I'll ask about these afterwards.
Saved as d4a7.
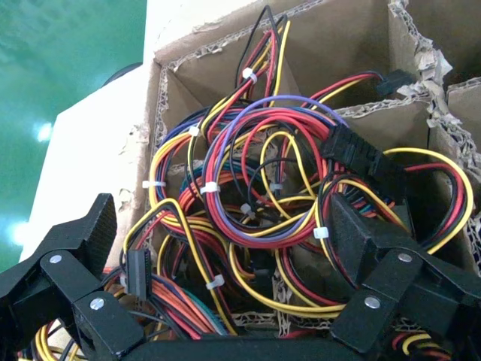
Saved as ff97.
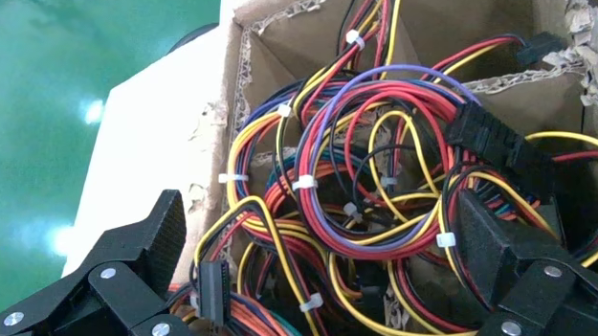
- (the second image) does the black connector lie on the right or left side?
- Right.
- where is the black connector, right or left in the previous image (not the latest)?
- Right.
